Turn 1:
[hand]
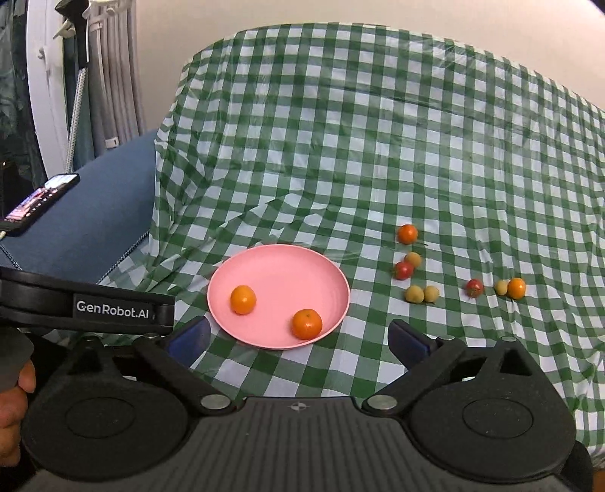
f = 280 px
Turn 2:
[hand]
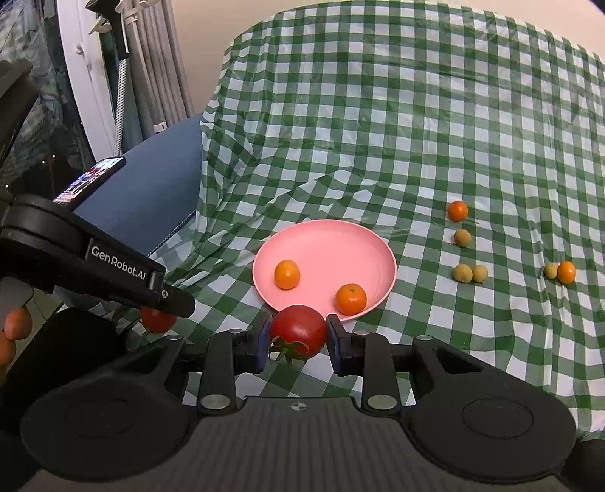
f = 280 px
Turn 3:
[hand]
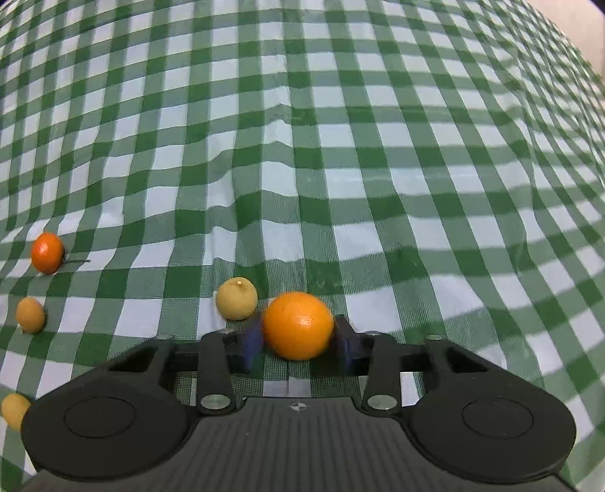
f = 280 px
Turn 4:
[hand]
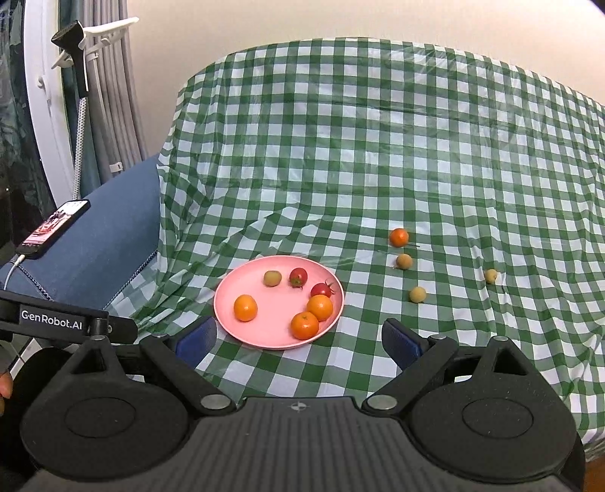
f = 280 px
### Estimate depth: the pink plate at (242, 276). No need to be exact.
Roughly 47 cm from the viewpoint.

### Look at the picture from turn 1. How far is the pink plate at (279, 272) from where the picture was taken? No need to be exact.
Roughly 44 cm.

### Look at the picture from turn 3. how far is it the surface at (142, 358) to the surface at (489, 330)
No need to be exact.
Estimated: 18 cm.

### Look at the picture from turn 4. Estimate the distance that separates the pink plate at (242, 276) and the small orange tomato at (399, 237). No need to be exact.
Looks like 31 cm.

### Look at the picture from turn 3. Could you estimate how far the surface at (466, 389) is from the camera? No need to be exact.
It's roughly 5 cm from the lens.

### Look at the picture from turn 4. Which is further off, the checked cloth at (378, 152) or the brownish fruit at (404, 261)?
The more distant is the checked cloth.

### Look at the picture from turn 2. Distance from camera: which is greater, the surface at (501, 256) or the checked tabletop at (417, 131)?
Probably the checked tabletop at (417, 131).

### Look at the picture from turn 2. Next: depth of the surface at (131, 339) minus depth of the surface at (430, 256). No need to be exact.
That's about -8 cm.

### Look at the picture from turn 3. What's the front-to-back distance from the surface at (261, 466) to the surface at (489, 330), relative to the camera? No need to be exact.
10 cm, approximately.

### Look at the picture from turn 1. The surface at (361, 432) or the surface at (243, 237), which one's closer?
The surface at (361, 432) is the nearer one.

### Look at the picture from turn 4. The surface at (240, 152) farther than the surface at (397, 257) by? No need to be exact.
The surface at (240, 152) is 17 cm farther back.

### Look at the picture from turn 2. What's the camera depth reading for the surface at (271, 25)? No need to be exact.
Its depth is about 57 cm.

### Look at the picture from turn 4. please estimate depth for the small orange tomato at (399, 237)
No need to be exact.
53 cm or so.

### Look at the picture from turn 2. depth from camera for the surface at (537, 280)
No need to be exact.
The surface at (537, 280) sits about 34 cm away.

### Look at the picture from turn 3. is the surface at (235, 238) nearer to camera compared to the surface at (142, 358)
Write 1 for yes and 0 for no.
0

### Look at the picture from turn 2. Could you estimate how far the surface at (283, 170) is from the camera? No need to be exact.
Roughly 60 cm.

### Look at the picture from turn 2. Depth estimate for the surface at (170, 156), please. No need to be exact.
Maybe 44 cm.

